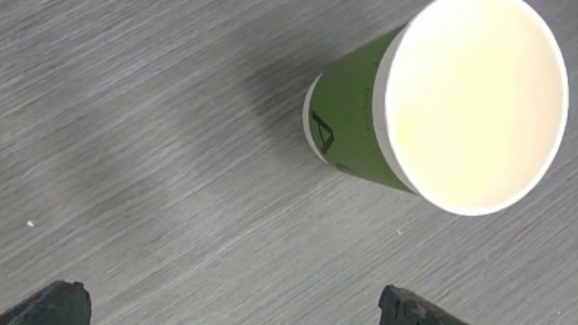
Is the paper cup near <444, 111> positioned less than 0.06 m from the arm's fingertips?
no
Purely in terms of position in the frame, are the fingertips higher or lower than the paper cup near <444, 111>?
lower
